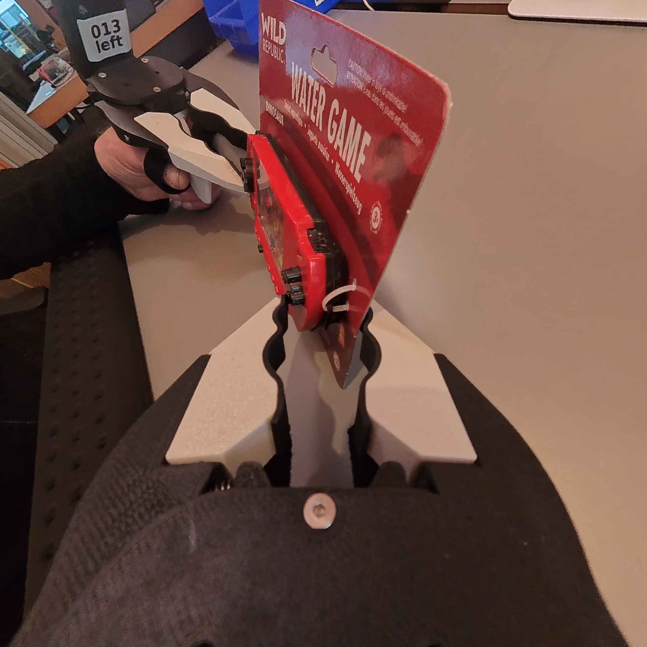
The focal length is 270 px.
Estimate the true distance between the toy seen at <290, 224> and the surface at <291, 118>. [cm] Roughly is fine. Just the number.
6
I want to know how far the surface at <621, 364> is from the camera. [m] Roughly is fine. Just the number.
0.13
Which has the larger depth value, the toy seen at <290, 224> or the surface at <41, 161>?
surface at <41, 161>
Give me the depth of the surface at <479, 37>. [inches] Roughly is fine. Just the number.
11
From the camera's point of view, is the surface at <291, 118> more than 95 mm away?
yes
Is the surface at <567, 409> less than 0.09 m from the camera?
no
